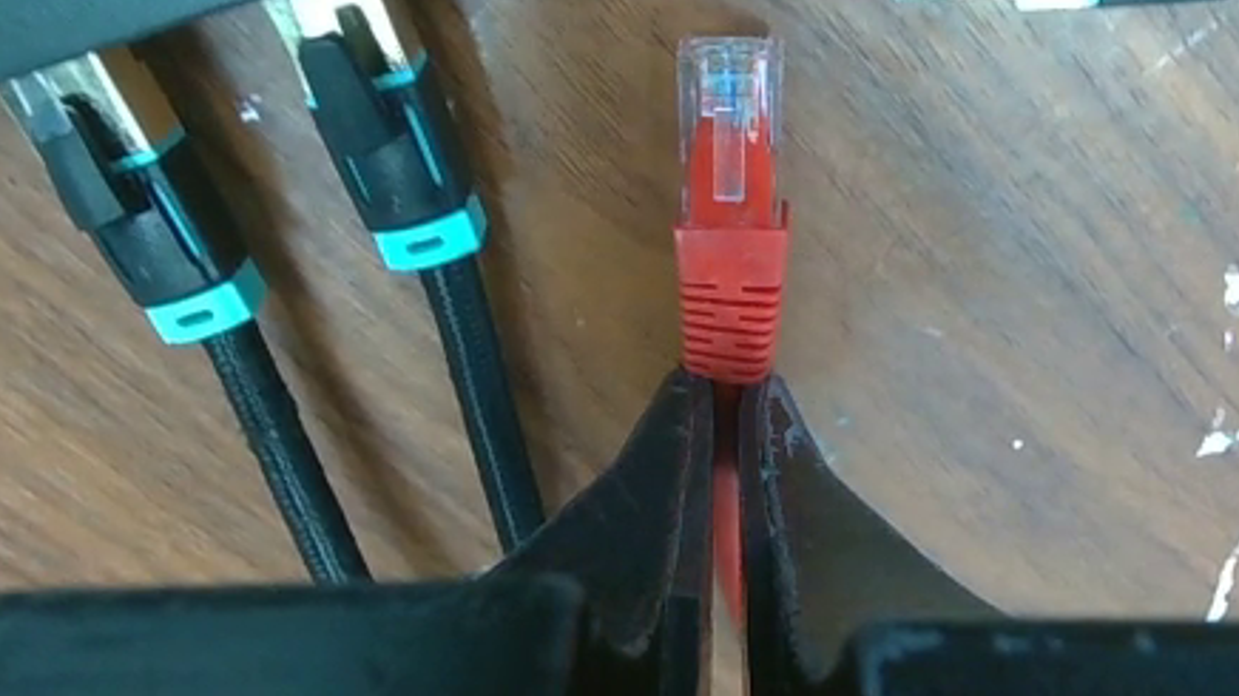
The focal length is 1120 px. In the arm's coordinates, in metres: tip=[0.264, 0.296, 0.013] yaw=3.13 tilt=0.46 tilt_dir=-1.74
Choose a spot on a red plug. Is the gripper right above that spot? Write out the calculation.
Red plug: pixel (734, 223)
Where the gripper would land: (724, 375)
Error right in the image ≈ 0.000 m
Error up in the image ≈ 0.028 m
Image right, in the arm's axes = (cos(yaw), sin(yaw)) = (cos(3.13), sin(3.13)) = (-1.000, 0.012)
Image up, in the arm's axes = (-sin(yaw), cos(yaw)) = (-0.012, -1.000)
Move = error right * image right + error up * image up = 0.000 * (-1.000, 0.012) + 0.028 * (-0.012, -1.000) = (0.000, -0.028) m
New position = tip + move = (0.264, 0.296) + (0.000, -0.028) = (0.264, 0.268) m
Distance to move = sqrt(0.000^2 + (-0.028)^2) = 0.028 m
Lined up (within 0.02 m)? 0.028 >= 0.02, so no
